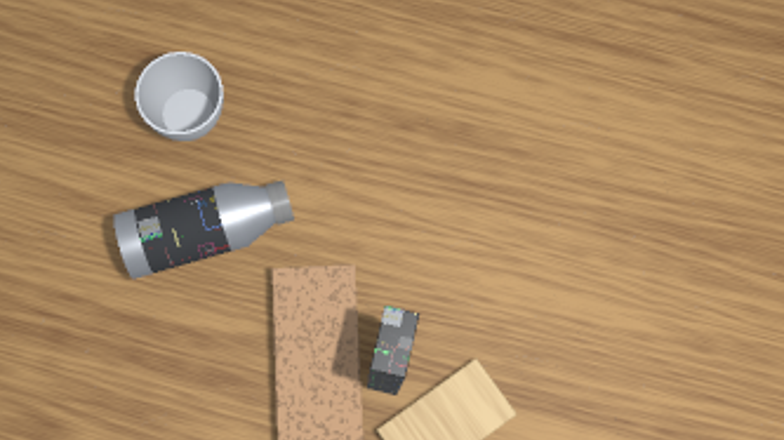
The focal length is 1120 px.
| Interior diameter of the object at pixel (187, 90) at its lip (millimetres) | 58mm |
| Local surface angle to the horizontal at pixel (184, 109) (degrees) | 0° |
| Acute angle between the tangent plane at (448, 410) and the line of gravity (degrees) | 90° |
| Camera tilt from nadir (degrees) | 13° |
